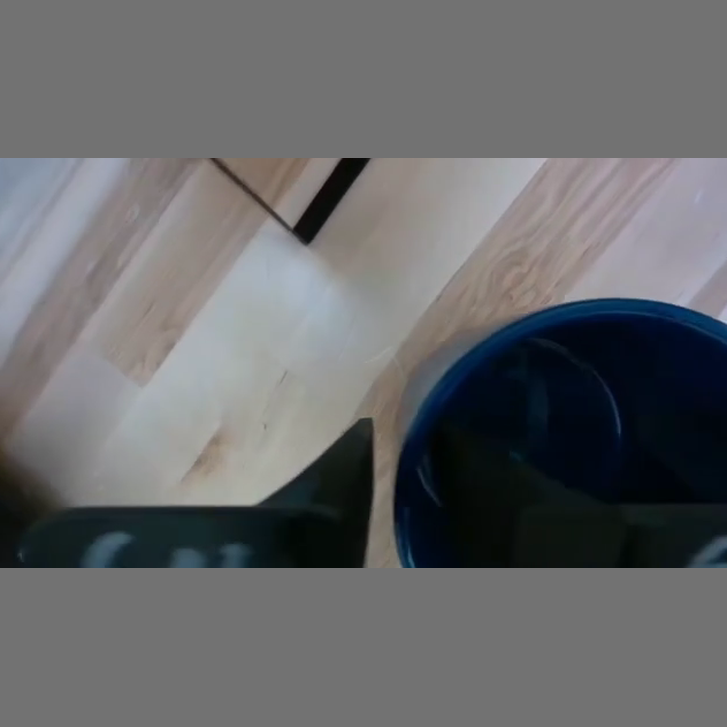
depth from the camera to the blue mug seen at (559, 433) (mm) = 162
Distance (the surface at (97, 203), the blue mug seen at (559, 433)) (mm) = 251
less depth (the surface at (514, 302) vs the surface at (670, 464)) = surface at (670, 464)
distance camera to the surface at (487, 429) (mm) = 168
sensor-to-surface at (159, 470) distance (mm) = 194
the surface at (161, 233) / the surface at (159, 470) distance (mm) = 122
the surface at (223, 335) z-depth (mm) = 188
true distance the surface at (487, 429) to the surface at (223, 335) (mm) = 135
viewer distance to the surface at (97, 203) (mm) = 191
